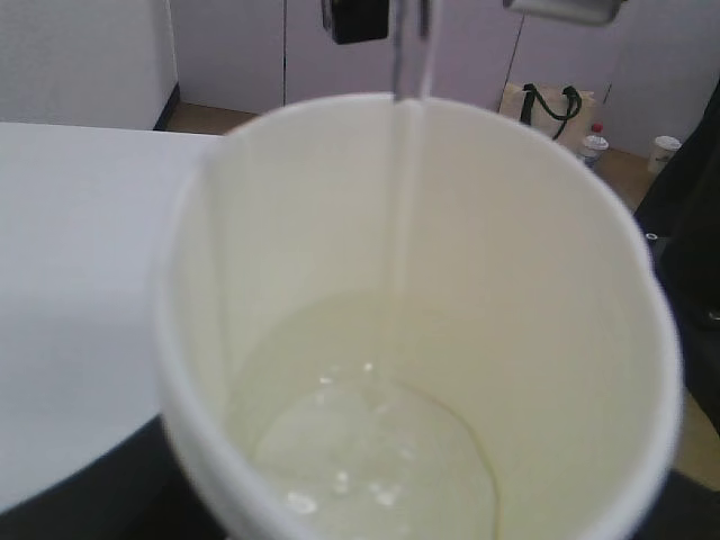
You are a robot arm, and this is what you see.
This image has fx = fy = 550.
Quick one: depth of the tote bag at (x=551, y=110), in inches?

I'd estimate 78.5 in.

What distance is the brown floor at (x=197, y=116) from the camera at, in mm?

1878 mm, roughly.

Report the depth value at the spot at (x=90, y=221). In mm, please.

It's 355 mm away.

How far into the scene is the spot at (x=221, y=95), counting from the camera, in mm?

Close to 1863 mm.

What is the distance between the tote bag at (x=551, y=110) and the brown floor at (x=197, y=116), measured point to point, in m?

Roughly 1.242 m in a straight line.

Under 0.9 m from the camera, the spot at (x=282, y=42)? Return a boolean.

false

